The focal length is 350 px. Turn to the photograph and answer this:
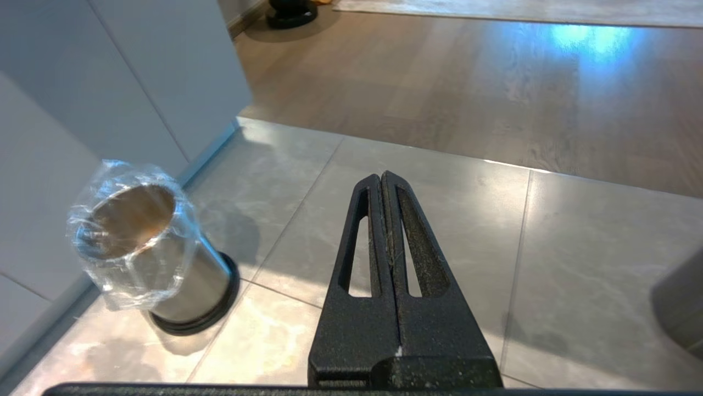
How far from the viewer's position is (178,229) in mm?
656

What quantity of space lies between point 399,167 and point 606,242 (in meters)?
0.544

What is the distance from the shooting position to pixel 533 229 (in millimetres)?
864

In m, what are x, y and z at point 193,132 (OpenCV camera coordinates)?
(-0.469, -0.205, 1.019)

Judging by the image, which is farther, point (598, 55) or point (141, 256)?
point (598, 55)

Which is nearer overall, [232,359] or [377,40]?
[232,359]

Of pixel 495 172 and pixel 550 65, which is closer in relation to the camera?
pixel 495 172

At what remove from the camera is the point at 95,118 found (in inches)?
30.40

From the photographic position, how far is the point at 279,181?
108.2cm

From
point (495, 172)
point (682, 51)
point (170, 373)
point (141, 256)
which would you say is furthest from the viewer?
point (682, 51)

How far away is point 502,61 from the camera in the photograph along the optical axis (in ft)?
4.516

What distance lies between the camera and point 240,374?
732 millimetres

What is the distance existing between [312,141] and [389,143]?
26.0 centimetres

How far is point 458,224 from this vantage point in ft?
2.968

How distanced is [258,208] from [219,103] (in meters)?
0.357

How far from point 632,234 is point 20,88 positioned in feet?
4.361

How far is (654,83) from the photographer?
1185 mm

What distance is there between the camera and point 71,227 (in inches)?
26.35

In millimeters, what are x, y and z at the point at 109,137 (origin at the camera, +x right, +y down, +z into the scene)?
(-570, -151, 809)

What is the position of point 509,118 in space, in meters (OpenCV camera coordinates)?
(0.516, -0.276, 1.151)

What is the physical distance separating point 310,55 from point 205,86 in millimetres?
702

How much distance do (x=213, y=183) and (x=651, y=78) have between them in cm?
153.1

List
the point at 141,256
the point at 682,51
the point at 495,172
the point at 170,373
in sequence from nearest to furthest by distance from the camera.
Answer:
the point at 141,256 < the point at 170,373 < the point at 495,172 < the point at 682,51
